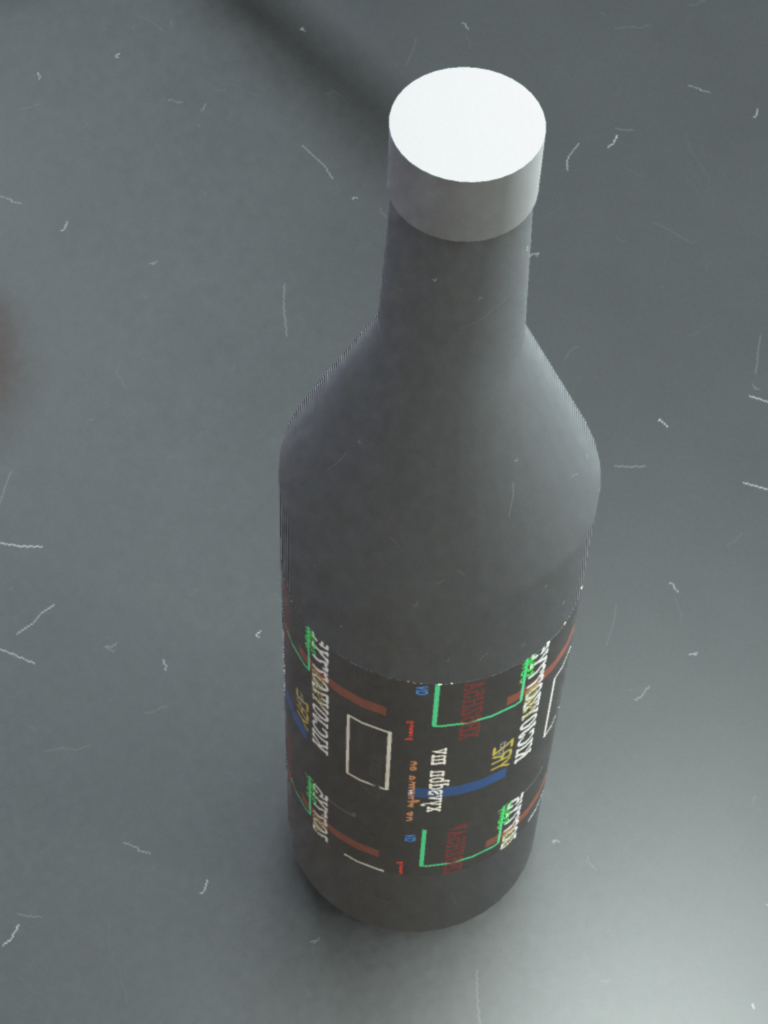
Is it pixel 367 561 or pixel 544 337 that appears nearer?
pixel 367 561

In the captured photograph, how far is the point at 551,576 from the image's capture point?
1.627 feet

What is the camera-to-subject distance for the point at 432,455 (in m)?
0.47

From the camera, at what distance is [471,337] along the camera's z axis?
0.44m

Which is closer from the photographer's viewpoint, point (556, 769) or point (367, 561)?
point (367, 561)

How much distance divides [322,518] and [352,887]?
174mm

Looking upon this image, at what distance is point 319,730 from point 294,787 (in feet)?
0.19

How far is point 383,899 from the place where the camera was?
0.63 metres

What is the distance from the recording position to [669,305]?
2.556 ft

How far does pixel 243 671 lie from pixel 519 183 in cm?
31.0

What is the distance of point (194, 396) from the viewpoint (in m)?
0.75

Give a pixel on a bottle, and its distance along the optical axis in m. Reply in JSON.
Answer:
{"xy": [434, 536], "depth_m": 0.478}

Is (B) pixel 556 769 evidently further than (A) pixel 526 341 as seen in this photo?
Yes

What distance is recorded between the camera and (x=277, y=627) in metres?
0.70

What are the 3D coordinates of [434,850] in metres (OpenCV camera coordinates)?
(0.014, 0.093, 0.596)

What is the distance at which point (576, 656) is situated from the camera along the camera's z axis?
69.7 cm

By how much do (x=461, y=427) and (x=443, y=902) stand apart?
0.689ft

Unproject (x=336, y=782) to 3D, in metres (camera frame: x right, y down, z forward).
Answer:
(-0.013, 0.072, 0.579)
